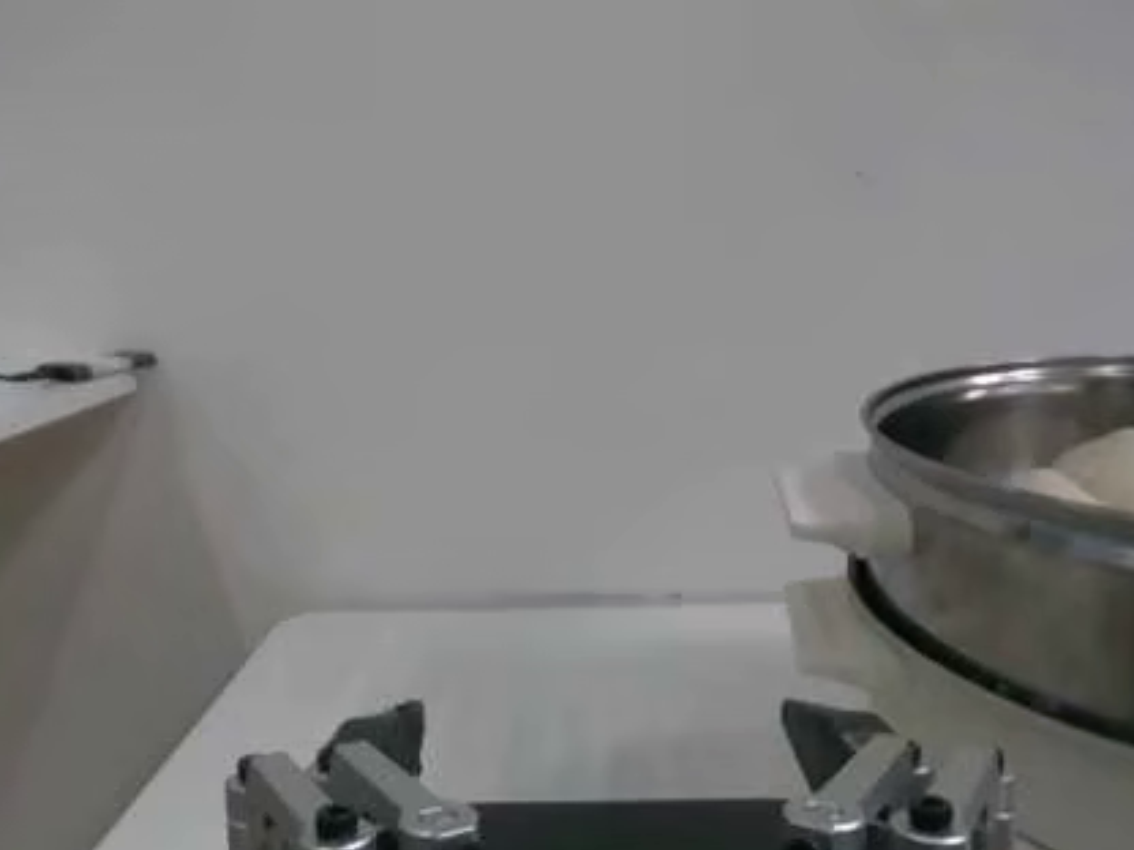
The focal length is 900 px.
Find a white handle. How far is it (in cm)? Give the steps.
Location: (843, 510)
Edges: (792, 527), (893, 497)
Size in pixels = sqrt((893 - 792)^2 + (527 - 497)^2) = 105 px
Physical size: about 4.0 cm
Distance from the camera = focal length * physical size / size in pixels = 900 * 4.0 / 105 = 34.3 cm
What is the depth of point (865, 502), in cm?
34.6
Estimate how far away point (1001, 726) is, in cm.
30.2
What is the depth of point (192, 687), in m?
0.78
